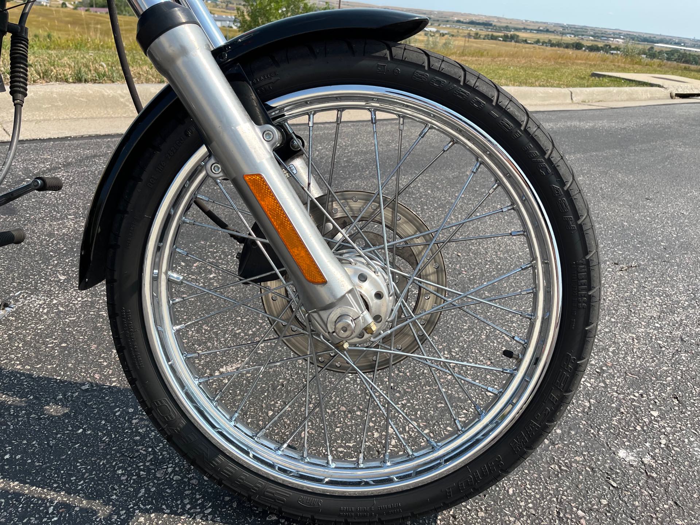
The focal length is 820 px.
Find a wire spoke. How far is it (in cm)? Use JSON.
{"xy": [435, 237], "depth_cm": 117.2}
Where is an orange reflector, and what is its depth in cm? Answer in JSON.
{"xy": [285, 229], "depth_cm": 99.5}
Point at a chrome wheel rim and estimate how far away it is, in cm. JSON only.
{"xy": [439, 360], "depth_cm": 117.4}
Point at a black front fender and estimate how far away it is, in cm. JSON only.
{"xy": [227, 59], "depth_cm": 99.6}
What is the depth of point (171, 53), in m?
0.953
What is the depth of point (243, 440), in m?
1.139
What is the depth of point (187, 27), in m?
0.956
